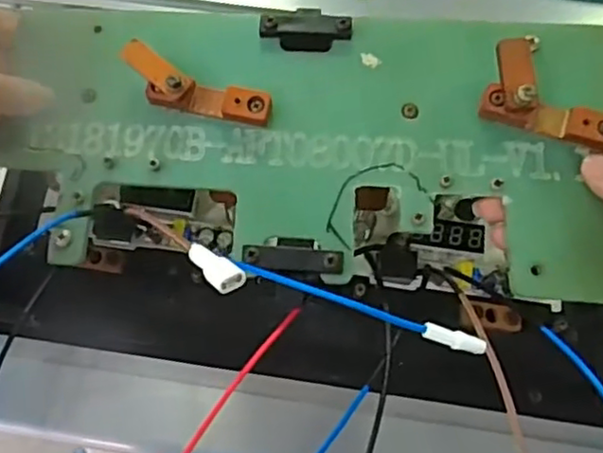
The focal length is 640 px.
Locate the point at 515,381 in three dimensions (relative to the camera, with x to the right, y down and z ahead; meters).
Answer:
(0.109, 0.079, 0.340)

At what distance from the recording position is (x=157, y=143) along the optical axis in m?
0.305

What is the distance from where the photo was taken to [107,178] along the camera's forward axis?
302mm

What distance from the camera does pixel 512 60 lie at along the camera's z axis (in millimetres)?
295

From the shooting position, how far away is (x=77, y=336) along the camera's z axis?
13.18 inches

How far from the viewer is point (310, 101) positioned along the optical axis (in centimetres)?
31.0

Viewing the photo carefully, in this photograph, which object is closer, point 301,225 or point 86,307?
point 301,225

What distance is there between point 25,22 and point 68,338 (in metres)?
0.167

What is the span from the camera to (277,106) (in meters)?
0.310

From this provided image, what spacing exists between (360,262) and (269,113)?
0.336 feet

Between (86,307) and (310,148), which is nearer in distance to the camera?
(310,148)

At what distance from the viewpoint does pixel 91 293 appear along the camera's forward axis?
0.339m

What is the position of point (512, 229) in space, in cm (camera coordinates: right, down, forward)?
(9.4, 0.1, 29.7)

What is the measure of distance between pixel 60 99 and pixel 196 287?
0.120 m

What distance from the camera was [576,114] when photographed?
11.71 inches

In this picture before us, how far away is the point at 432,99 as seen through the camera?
0.309 m

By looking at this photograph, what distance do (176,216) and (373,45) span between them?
5.45 inches

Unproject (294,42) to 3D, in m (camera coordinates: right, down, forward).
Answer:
(-0.003, -0.091, 0.315)

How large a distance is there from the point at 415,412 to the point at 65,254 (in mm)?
197

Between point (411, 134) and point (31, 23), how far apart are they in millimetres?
201
